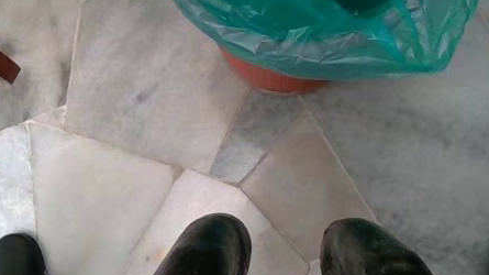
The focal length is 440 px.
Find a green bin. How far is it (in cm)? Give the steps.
Pixel: (320, 0)
Endpoints: (188, 19), (469, 19)
Span in pixels = 469 - 188 = 281 px
Real span: about 22.5 cm
Distance from the camera = focal length * real span / span in pixels = 440 * 22.5 / 281 = 35.2 cm
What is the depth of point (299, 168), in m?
0.639
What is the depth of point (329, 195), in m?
0.638
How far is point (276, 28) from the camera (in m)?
0.352
